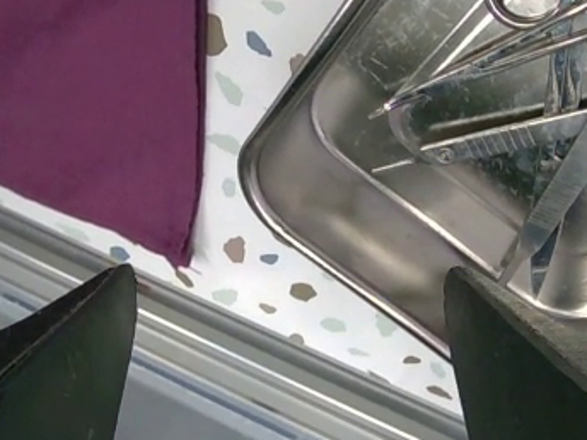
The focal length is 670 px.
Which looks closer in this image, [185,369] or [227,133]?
[227,133]

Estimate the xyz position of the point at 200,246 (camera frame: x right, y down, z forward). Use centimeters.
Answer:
(-4.8, 1.3, 34.7)

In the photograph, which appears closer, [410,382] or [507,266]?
[507,266]

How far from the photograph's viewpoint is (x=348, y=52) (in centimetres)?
23.1

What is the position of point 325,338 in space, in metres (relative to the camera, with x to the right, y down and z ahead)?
(0.017, 0.062, 0.356)

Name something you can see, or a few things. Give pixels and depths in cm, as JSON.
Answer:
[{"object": "steel tray", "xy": [308, 161], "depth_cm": 25.6}]

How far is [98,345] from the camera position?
0.393 ft

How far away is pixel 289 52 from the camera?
0.243 m

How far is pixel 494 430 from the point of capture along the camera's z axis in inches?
4.44

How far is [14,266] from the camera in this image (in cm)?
45.2

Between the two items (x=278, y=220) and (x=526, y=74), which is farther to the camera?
(x=278, y=220)

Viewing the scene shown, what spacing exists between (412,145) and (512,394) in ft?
0.502

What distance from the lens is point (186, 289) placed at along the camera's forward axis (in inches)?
15.02

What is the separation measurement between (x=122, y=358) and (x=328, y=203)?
13.5 cm

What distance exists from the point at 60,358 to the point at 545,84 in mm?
166

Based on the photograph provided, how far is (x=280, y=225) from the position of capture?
24.1cm

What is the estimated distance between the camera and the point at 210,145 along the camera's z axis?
0.963 feet

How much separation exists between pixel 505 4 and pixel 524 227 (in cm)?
8.2
